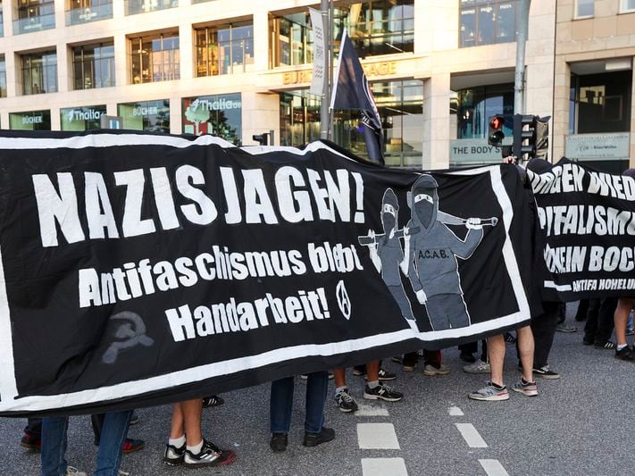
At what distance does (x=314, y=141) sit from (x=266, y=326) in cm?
153

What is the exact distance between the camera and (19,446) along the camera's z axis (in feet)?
13.9

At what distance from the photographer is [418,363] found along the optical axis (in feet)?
20.9

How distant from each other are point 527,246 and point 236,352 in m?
3.26

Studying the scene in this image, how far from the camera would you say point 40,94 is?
32080 mm

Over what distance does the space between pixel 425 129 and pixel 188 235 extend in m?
21.0

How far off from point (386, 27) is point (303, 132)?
20.3 ft

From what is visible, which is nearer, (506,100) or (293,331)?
(293,331)

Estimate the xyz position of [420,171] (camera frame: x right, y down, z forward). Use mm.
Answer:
(930, -606, 5108)

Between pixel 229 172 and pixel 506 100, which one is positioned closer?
pixel 229 172

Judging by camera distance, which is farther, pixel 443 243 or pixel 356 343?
pixel 443 243

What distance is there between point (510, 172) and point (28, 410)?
4515 millimetres

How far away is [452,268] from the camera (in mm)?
5067

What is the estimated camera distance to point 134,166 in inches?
136

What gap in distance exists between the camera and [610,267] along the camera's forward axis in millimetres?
6307

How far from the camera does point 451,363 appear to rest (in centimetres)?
640

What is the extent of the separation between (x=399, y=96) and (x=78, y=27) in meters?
18.0

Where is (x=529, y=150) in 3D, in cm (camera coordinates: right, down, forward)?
(409, -169, 1087)

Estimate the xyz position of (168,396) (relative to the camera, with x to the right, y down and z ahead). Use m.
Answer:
(-0.86, 0.92, 3.29)

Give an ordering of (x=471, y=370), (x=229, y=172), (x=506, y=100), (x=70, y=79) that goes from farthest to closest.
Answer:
(x=70, y=79) > (x=506, y=100) > (x=471, y=370) > (x=229, y=172)

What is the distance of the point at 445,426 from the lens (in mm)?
4570

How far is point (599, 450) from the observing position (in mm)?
4073

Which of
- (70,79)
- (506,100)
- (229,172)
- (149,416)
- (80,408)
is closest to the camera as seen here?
(80,408)
